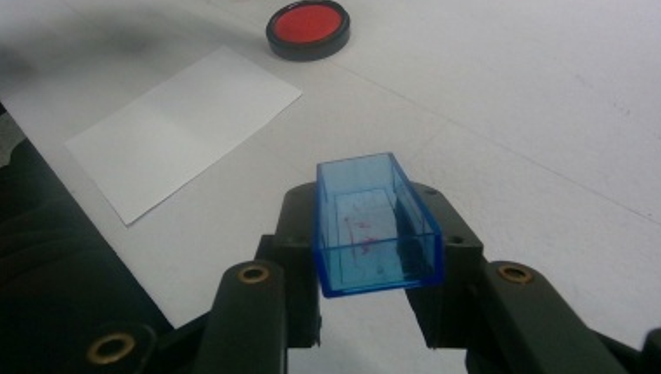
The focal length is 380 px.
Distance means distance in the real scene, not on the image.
[request] For the log: distance between the spot at pixel (453, 146) and the spot at pixel (477, 272)? No need to be exact. Tell me briefly.
[reply] It's about 17 cm.
[request] What's the camera depth reading for the spot at pixel (477, 272)? No need to be exact. Tell me briefly.
[reply] 7 cm, roughly.
[request] What's the range from the camera to the spot at pixel (453, 146)? No need to be exact. Tell me briefly.
[reply] Approximately 23 cm.
[request] Say the depth of the spot at pixel (501, 293). No need to be exact. Tell me briefly.
[reply] The camera is 7 cm from the spot at pixel (501, 293).
[request] Determine the distance from the spot at pixel (501, 293) to the spot at pixel (646, 327). No need to be exact. Tell me briefly.
[reply] 15 cm
[request] Looking at this photo, is the spot at pixel (646, 327) or the spot at pixel (578, 113) farther from where the picture was taken? Tell me briefly.
[reply] The spot at pixel (578, 113) is the farther one.
